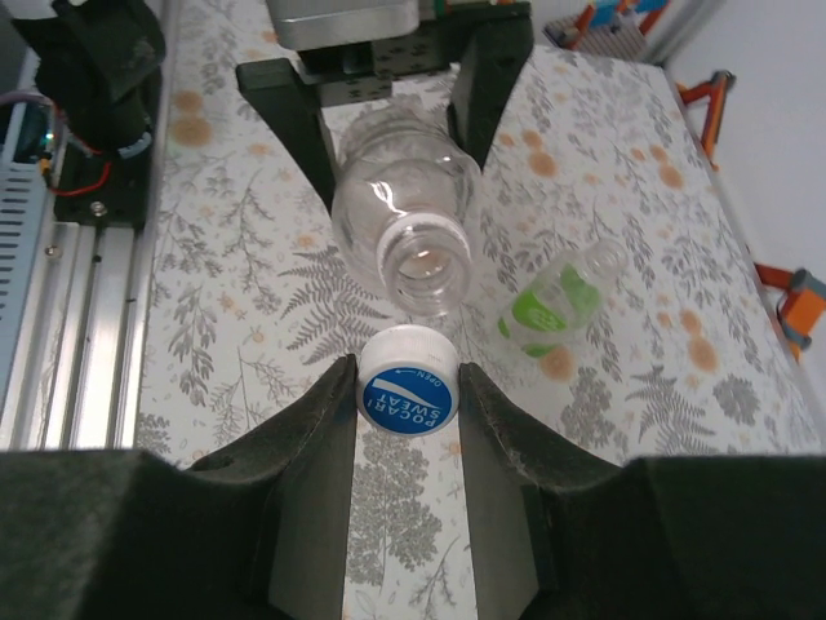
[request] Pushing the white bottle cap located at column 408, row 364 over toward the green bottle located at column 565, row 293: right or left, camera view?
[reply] Right.
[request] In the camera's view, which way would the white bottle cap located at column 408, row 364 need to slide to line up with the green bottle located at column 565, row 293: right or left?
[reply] Right.
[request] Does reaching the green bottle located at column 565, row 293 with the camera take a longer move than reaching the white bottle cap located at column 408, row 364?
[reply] Yes.
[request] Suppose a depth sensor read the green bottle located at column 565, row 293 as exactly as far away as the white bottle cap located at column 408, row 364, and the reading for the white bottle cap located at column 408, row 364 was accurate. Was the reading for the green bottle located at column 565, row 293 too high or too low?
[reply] Too low.
